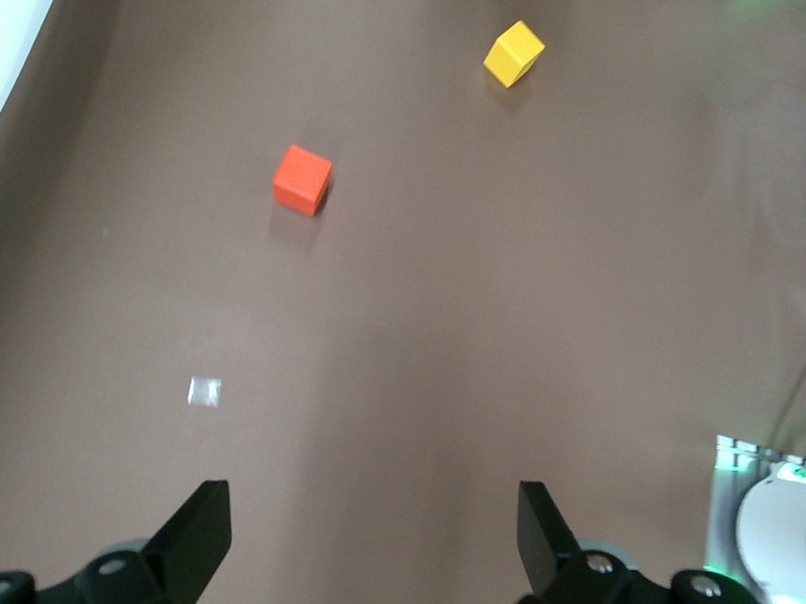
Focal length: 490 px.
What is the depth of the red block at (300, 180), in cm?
54.8
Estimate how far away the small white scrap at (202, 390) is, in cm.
49.0
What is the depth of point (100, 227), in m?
0.512
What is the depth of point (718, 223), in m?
0.715
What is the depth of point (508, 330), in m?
0.602
